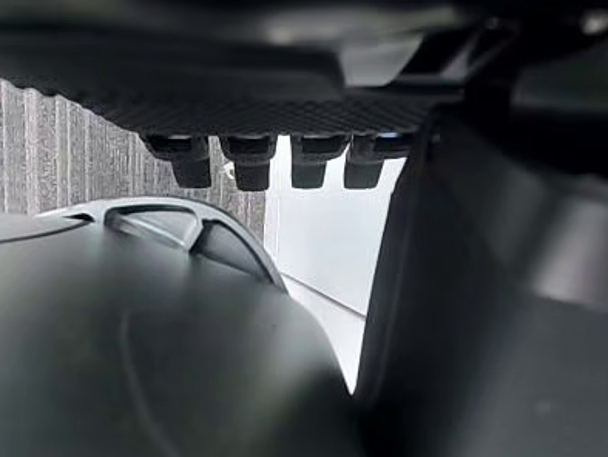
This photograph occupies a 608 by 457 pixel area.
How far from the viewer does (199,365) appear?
76mm

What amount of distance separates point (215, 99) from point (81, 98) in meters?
0.020

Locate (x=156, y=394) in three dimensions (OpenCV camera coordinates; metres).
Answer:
(-0.022, 0.025, 0.066)

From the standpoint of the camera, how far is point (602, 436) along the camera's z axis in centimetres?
4.6

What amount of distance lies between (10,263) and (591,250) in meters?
0.100

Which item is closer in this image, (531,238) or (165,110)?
(531,238)

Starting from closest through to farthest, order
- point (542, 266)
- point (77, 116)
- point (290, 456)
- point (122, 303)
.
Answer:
point (542, 266) → point (290, 456) → point (122, 303) → point (77, 116)

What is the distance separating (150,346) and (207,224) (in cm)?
7.0

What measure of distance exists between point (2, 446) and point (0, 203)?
53.3 centimetres

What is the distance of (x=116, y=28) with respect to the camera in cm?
5.0

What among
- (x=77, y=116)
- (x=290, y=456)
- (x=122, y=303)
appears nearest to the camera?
(x=290, y=456)

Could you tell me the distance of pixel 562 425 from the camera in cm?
4.6

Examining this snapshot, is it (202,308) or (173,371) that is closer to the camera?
(173,371)

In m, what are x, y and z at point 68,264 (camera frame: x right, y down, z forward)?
(-0.052, 0.008, 0.098)

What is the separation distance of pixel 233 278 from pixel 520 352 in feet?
0.275

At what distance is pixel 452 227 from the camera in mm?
51

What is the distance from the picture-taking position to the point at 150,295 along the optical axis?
9.6cm

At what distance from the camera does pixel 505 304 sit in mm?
44

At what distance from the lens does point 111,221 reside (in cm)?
14.5

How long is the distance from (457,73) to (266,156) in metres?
0.074

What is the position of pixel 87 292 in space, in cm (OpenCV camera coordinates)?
(-4.4, 1.3, 8.9)

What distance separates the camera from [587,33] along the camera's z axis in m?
0.049
